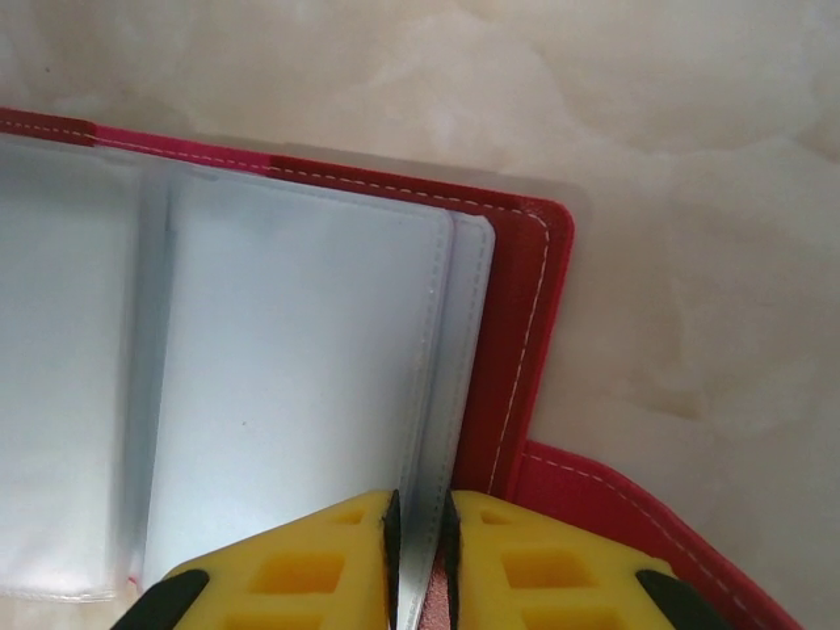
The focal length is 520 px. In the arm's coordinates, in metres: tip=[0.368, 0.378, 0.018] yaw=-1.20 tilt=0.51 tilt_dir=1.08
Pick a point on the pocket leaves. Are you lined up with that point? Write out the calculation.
Pocket leaves: pixel (446, 395)
Going straight down, the gripper lands at: (423, 515)
Error right in the image ≈ 0.005 m
Error up in the image ≈ 0.023 m
Image right, in the arm's axes = (cos(yaw), sin(yaw)) = (cos(-1.20), sin(-1.20)) = (0.362, -0.932)
Image up, in the arm's axes = (-sin(yaw), cos(yaw)) = (0.932, 0.362)
Move = error right × image right + error up × image up = 0.005 × (0.362, -0.932) + 0.023 × (0.932, 0.362) = (0.023, 0.004) m
Target = tip + move = (0.368, 0.378) + (0.023, 0.004) = (0.391, 0.382) m
Distance to move = √(0.023² + 0.004²) = 0.023 m
Lined up (within 0.02 m)? 0.023 ≥ 0.02, so no
